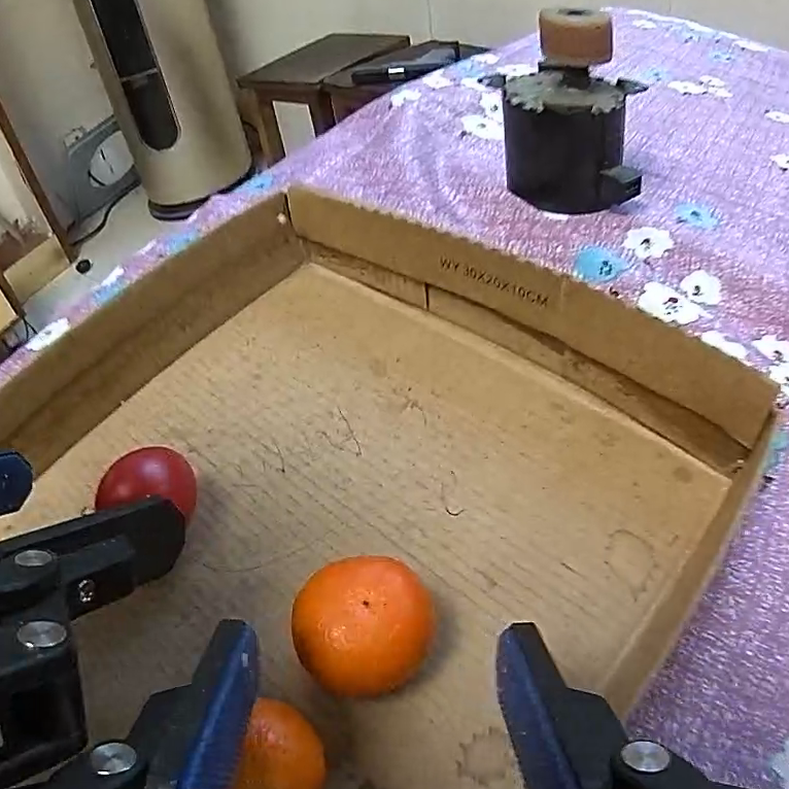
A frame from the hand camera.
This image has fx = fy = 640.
1. If you sort the orange at (365, 617) and the cherry tomato at (147, 473) by negative x ascending, which is at index 0, the orange at (365, 617) or the cherry tomato at (147, 473)?
The orange
2. Scanning the image from left to right, is the orange at (365, 617) passed before the cherry tomato at (147, 473)?
No
